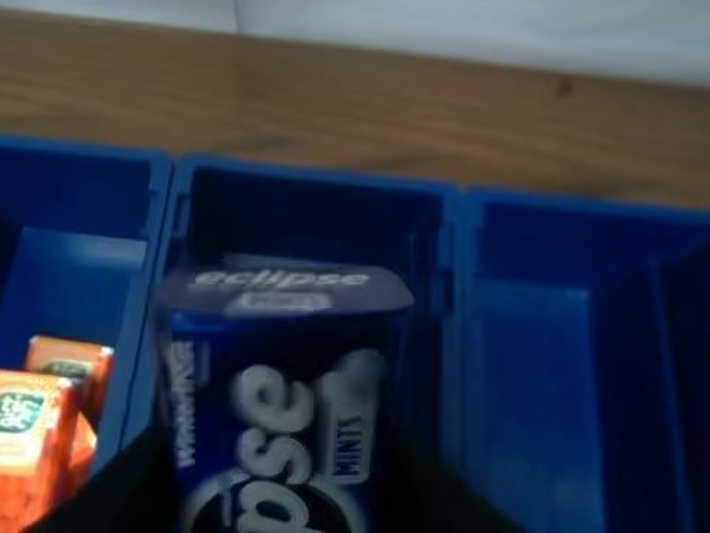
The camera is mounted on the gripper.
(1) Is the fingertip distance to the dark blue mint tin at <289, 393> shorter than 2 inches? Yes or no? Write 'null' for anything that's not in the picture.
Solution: yes
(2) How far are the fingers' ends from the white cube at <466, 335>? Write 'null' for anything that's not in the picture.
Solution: null
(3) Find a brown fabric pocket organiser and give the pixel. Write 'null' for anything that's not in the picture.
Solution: null
